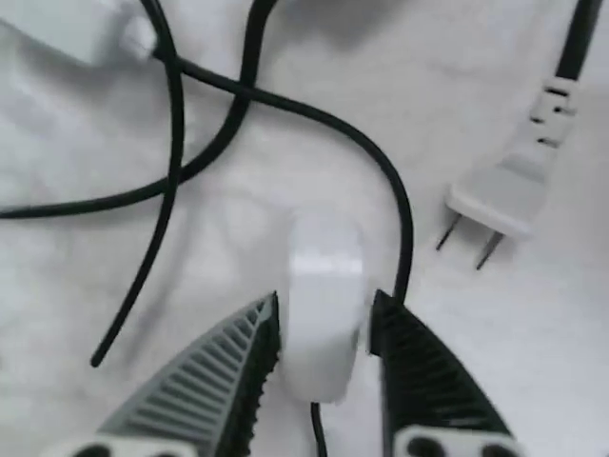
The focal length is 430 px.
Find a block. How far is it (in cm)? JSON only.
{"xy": [321, 285], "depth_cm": 10.2}
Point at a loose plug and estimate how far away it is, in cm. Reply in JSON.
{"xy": [500, 196], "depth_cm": 11.3}
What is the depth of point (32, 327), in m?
0.159
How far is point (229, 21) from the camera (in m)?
0.119
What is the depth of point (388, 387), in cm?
9.1
